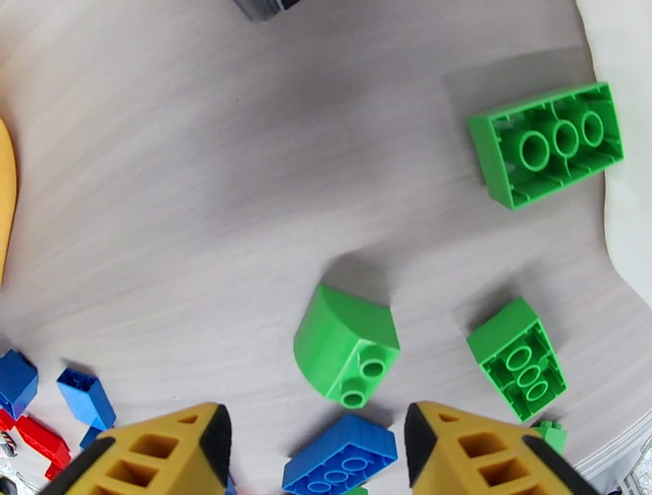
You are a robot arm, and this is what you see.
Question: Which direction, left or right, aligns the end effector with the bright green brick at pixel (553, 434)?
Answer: I'm going with right.

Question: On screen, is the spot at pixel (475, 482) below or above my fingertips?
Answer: In the shot, the spot at pixel (475, 482) is below the fingertips.

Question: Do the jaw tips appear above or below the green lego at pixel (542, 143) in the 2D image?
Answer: In the 2D image, the jaw tips are below the green lego at pixel (542, 143).

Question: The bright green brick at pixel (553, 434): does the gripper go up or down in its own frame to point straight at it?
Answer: To aim directly at the bright green brick at pixel (553, 434), the end effector must shift, in its own frame, down.

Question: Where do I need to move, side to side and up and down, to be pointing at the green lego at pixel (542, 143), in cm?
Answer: 6.9 centimeters to the right and 7.5 centimeters up, roughly.

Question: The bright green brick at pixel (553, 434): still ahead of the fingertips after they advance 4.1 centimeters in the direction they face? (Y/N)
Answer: N

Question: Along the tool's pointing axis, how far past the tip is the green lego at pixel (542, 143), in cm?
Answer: Looks like 3.7 centimeters.

